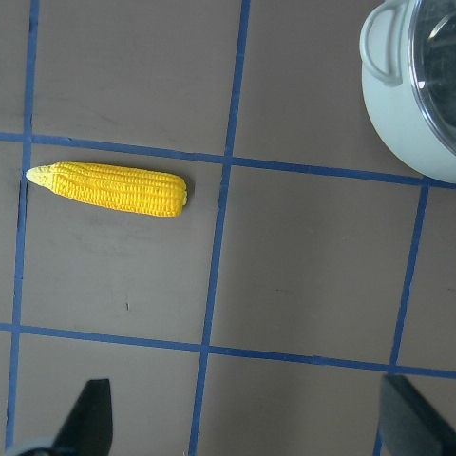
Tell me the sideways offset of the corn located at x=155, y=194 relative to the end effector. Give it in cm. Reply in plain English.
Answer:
Relative to the jaws, the side-to-side position of the corn located at x=155, y=194 is 7.0 centimetres left.
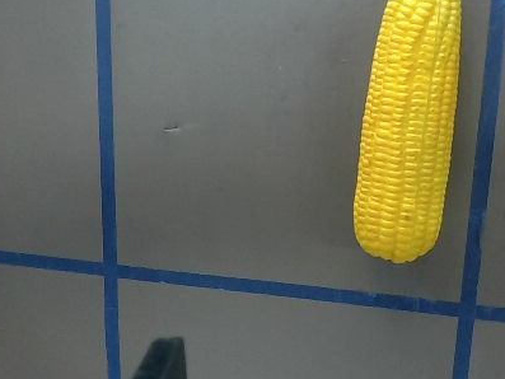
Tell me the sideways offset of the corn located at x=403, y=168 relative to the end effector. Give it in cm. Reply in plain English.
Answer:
Relative to the jaws, the side-to-side position of the corn located at x=403, y=168 is 3.4 centimetres right.
